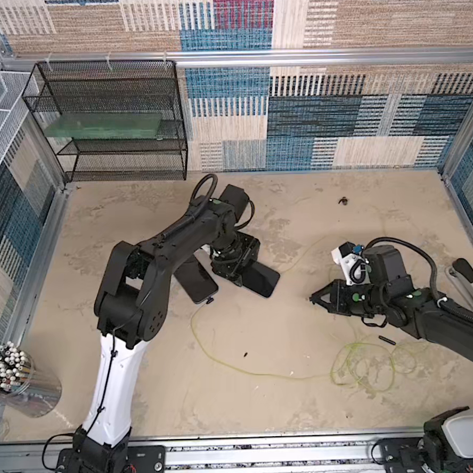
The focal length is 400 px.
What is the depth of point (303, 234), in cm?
110.8
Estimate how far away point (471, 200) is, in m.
1.163
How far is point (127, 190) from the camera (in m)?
1.204
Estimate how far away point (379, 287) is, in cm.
70.3
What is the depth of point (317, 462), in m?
0.765
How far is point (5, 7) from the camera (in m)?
0.871
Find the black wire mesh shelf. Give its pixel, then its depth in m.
(111, 120), 1.078 m
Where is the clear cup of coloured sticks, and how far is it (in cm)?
(6, 370), 68.4 cm
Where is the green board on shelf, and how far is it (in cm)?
(58, 125), 104.8 cm
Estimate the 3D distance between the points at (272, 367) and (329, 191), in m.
0.550
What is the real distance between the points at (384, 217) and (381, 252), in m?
0.440
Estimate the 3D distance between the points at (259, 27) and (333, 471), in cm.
92.9
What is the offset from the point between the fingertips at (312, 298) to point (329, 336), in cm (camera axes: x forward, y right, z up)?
3.1, 4.6, -9.4
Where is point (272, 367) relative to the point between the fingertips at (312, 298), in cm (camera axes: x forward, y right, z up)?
-1.7, -8.8, -14.5
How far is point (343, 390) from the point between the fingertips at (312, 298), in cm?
19.7
